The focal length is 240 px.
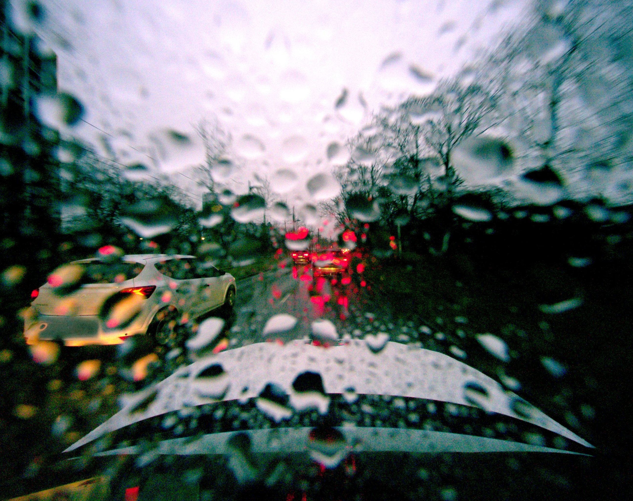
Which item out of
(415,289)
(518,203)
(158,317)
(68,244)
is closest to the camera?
(158,317)

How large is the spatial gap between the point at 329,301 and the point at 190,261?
743cm

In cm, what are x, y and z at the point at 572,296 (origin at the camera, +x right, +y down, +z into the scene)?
(582, 107, 548)

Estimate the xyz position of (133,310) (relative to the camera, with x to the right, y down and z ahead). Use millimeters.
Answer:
(-2475, 797, 3122)

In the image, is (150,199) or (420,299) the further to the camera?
(150,199)

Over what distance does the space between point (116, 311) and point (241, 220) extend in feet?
137

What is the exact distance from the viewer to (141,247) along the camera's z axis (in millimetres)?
35487

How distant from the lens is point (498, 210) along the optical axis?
34.7 feet

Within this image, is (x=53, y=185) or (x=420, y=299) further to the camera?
(x=53, y=185)

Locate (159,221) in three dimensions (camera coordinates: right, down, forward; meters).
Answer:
(-25.71, -4.39, 37.71)

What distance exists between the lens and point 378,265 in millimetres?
15454

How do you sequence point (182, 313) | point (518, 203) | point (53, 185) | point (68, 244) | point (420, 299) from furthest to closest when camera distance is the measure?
1. point (68, 244)
2. point (53, 185)
3. point (518, 203)
4. point (420, 299)
5. point (182, 313)

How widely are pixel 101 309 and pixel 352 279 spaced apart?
9462 millimetres

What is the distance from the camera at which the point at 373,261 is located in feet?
63.7

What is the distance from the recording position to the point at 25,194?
4026 centimetres

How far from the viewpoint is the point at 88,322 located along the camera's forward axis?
2.69 m

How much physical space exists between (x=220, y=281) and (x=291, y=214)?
27.4 metres

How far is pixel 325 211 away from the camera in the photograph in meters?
33.7

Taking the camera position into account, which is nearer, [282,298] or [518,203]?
[282,298]

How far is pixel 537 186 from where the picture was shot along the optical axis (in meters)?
12.1

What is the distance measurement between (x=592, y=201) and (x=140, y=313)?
43.3 feet

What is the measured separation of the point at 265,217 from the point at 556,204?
64.1 ft

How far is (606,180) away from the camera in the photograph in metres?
5.02
